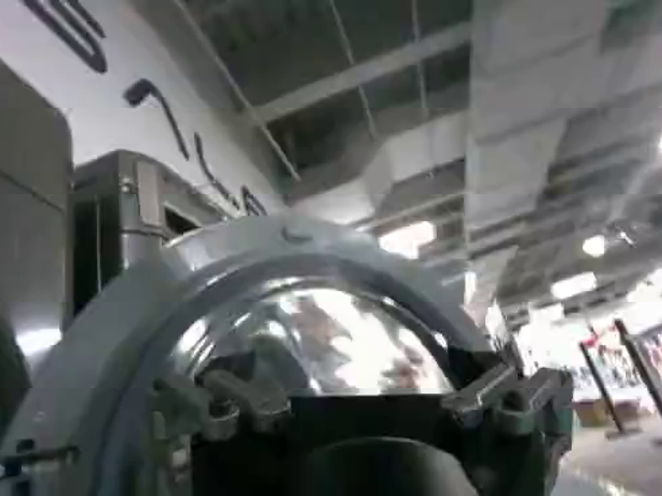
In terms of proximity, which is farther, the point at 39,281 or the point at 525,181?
the point at 525,181

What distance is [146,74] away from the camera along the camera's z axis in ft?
9.440

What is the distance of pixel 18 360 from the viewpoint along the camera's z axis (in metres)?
0.343

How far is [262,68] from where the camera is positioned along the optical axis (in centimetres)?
485.1

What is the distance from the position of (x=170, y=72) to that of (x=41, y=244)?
332.7 cm

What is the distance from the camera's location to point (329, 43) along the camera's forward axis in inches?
184.52

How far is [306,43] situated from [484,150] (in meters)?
2.513

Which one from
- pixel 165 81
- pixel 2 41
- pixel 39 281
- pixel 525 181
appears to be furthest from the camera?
pixel 525 181

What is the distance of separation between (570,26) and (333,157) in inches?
117.11

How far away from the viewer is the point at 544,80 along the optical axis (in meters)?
4.522

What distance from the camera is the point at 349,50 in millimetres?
4566

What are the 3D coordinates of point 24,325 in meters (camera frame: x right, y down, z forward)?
(-0.248, 0.063, 0.360)

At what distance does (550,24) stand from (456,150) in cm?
253.3

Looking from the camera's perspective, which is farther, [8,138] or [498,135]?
[498,135]

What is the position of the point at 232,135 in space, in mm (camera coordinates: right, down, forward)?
(-962, -1100, 4375)

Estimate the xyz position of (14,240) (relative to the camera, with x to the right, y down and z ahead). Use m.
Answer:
(-0.269, -0.006, 0.378)

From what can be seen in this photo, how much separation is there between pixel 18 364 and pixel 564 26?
185.30 inches

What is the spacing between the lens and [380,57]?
4.470 meters

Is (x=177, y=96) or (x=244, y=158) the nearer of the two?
(x=177, y=96)

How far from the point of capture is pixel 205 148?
3.500m

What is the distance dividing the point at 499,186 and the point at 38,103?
6.729 meters

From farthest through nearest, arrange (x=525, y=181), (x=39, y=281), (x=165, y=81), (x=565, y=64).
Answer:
(x=525, y=181) → (x=565, y=64) → (x=165, y=81) → (x=39, y=281)

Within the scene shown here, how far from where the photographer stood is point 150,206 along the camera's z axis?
61.1 cm
